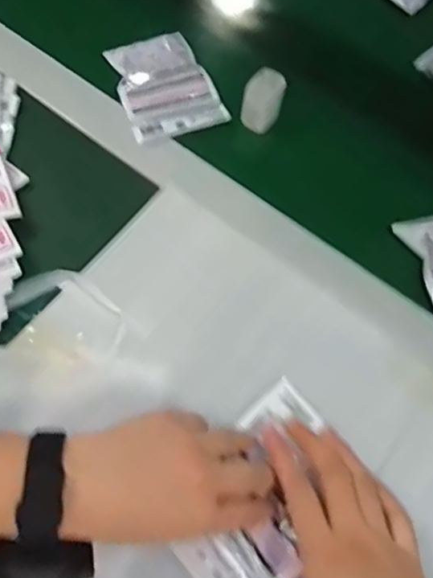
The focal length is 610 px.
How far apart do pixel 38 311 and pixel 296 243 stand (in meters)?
0.218

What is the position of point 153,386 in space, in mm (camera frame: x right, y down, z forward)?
(-50, 72, 480)

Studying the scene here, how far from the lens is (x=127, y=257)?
0.511m

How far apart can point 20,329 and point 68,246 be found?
0.317ft

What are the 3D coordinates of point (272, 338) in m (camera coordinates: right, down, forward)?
(0.043, 0.036, 0.496)

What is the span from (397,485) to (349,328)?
0.380 feet

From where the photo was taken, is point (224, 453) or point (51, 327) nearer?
point (224, 453)

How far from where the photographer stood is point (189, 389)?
0.482m

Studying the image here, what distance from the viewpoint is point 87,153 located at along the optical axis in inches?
22.27

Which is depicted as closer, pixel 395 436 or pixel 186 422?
pixel 186 422

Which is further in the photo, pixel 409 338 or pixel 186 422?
pixel 409 338

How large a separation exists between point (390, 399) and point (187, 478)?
0.190m

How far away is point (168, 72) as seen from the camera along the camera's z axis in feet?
1.977

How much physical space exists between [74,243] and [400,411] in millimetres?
305

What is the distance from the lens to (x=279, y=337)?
1.627 feet

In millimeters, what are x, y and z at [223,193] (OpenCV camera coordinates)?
(6, -84, 525)

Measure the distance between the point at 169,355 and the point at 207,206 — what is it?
0.430 ft

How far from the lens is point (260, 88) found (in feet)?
1.917

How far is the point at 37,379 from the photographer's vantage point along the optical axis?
469mm

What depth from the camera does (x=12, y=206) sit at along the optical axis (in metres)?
0.515

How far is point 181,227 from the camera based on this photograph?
0.520m
